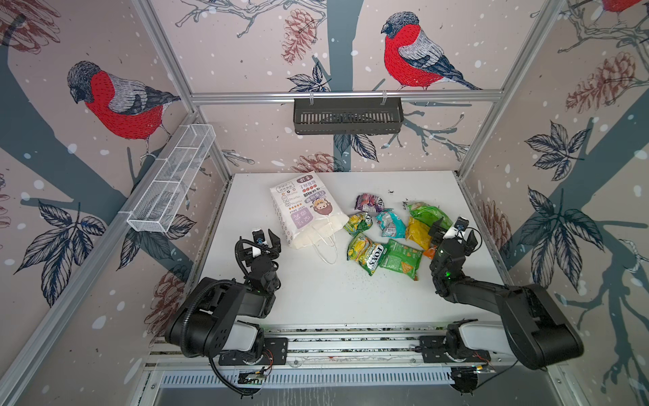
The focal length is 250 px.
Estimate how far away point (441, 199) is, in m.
1.133
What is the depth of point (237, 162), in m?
1.215
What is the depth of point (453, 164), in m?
1.223
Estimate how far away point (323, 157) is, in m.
1.201
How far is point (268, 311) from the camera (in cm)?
68.2
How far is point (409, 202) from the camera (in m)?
1.120
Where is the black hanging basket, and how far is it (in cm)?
(309, 117), 95.0 cm
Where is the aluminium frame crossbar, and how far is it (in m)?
(382, 97), 0.916 m
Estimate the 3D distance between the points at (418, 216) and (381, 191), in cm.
23.7
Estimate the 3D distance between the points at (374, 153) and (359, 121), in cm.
19.6
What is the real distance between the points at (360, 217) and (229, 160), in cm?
70.4
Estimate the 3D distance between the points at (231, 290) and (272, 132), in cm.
76.2
